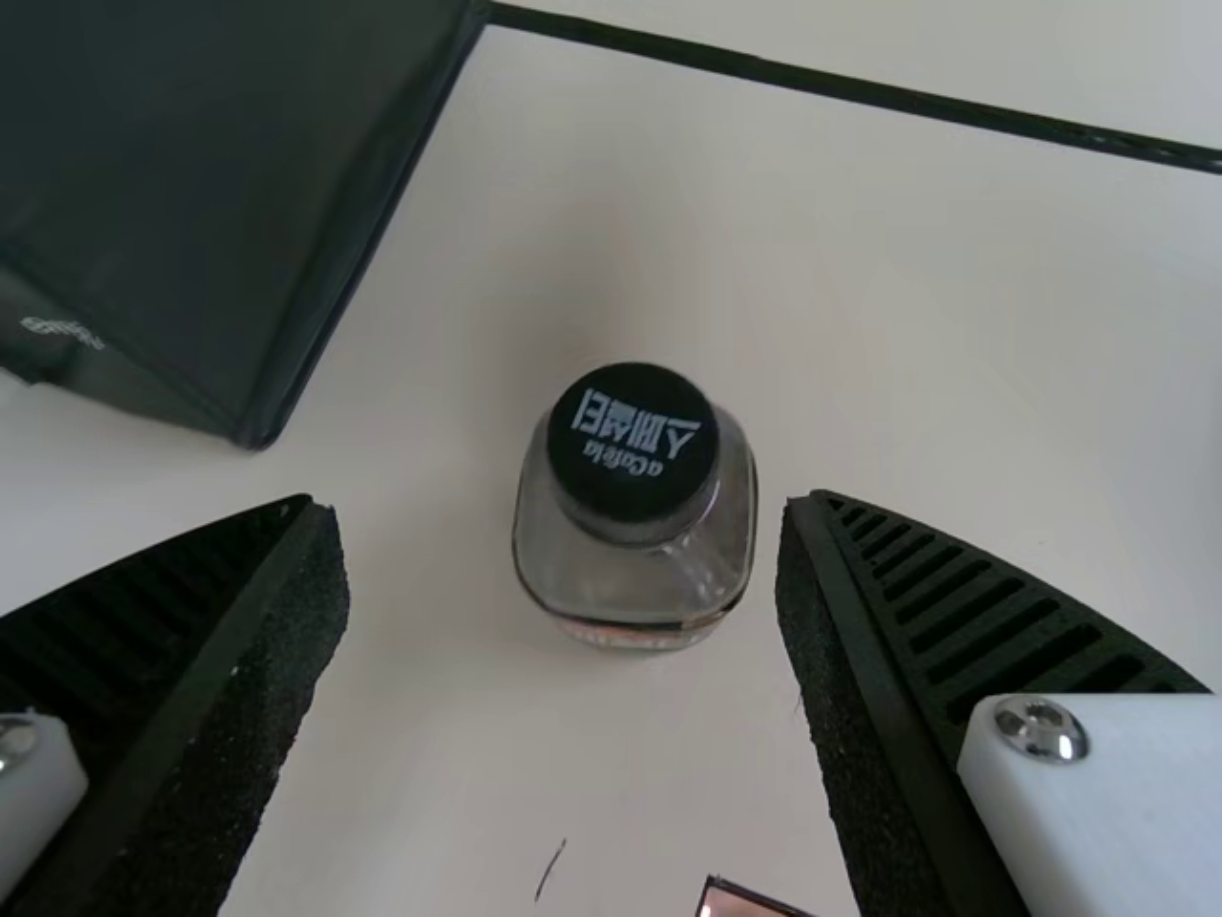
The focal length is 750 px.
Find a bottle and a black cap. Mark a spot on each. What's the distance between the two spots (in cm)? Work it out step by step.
Bottle: pixel (638, 495), depth ≈ 15.6 cm
Black cap: pixel (631, 428), depth ≈ 16.1 cm
Difference in the image plane ≈ 1.4 cm
Depth difference = 16.1 - 15.6 = 0.5 cm
Straight-line distance = √(difference in the image plane² + depth difference²) = √(1.4² + 0.5²) = 1.5 cm
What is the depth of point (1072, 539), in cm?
31.2
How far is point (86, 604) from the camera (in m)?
0.09
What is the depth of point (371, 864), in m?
0.28
